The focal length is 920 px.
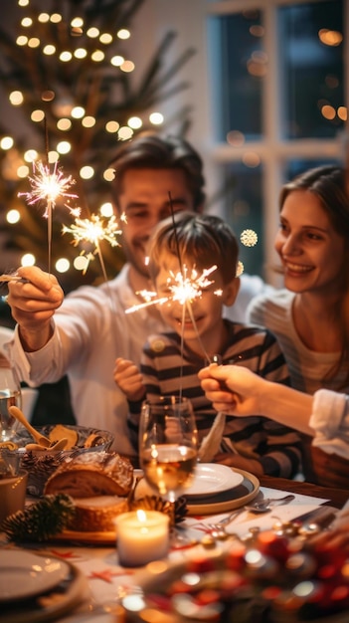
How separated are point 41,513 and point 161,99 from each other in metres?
2.10

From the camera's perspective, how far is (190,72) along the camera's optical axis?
362 cm

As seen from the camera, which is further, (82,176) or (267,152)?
(267,152)

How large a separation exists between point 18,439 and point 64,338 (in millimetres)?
613

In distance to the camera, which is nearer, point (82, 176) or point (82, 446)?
point (82, 446)

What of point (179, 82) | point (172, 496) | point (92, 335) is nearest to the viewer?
point (172, 496)

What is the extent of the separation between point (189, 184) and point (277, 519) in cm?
123

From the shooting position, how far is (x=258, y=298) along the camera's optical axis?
233 centimetres

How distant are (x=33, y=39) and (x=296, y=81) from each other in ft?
3.62

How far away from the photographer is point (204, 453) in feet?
5.71

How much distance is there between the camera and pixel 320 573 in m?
1.07

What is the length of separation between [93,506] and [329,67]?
2397 mm

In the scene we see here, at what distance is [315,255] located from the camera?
204cm

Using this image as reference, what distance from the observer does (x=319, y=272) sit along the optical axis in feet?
6.72

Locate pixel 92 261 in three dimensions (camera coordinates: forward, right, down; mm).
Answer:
(2891, -257, -158)

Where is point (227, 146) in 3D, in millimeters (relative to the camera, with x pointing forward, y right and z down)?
(3576, 205, -641)

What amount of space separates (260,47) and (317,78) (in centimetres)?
26

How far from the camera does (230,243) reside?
2.03 metres

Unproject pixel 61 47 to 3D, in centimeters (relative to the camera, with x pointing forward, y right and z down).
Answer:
(297, -37, -85)

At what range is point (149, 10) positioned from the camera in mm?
3557

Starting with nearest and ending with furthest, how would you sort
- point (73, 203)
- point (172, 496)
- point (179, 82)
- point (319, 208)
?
point (172, 496) → point (319, 208) → point (73, 203) → point (179, 82)

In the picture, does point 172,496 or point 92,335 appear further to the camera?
point 92,335

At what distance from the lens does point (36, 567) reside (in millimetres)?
1180
